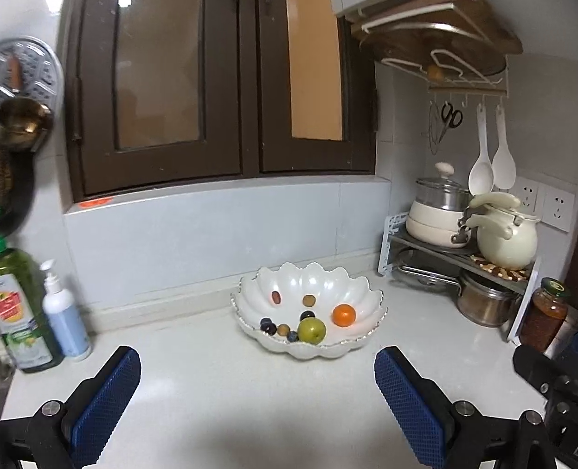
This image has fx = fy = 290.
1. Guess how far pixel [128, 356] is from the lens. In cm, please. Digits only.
9.0
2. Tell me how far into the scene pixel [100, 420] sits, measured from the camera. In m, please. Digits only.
0.061
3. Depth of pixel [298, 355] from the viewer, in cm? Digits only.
40.9
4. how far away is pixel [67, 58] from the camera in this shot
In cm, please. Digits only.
35.1
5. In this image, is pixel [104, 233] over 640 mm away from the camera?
No.
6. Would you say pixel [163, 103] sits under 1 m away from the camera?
Yes.
